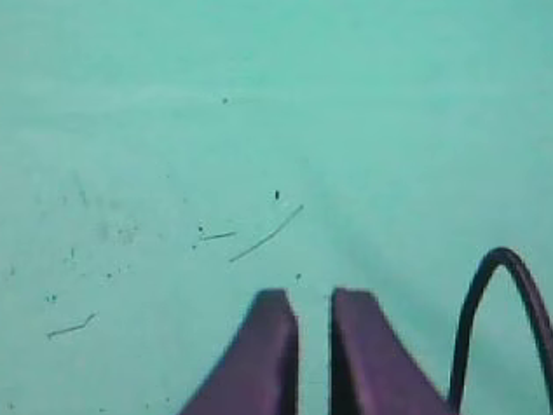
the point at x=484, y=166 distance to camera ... 34 centimetres
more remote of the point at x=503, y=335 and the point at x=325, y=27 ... the point at x=325, y=27
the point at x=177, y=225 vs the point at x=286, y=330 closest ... the point at x=286, y=330
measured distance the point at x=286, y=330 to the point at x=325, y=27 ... 34 centimetres
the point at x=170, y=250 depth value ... 32 centimetres
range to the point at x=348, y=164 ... 35 centimetres
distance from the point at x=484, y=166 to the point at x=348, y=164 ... 5 centimetres
